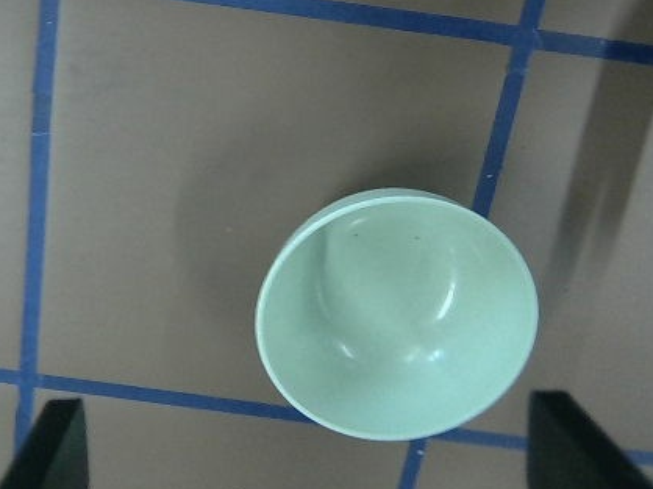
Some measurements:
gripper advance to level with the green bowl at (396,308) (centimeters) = 23.8
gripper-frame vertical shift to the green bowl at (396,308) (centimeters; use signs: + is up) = -5.8
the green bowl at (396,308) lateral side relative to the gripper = right
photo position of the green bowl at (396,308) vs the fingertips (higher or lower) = higher
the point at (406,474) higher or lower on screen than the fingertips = lower
